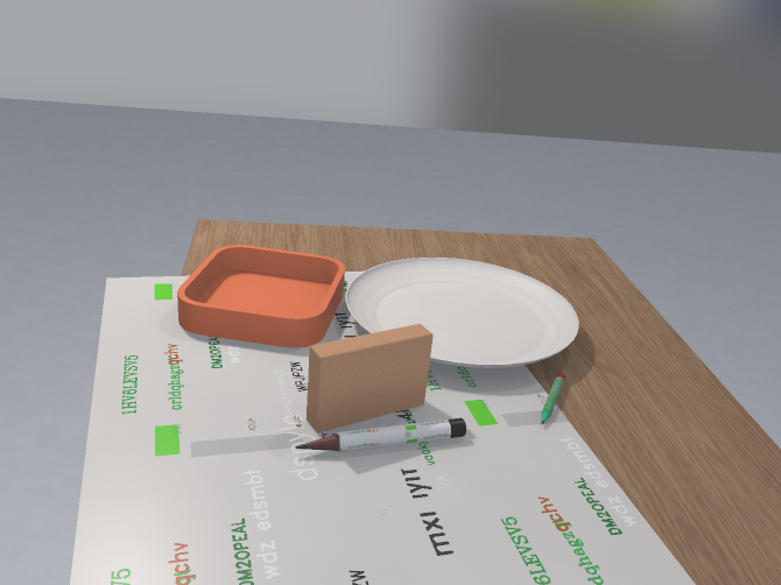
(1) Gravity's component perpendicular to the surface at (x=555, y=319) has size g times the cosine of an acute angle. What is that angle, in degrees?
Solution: 23
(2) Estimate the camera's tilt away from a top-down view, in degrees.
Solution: 64
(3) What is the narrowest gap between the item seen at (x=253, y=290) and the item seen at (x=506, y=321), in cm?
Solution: 0.8
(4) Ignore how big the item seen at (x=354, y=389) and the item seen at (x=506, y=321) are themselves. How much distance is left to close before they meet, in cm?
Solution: 2.8
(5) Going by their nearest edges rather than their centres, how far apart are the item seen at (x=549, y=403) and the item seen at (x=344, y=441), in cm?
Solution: 7.1
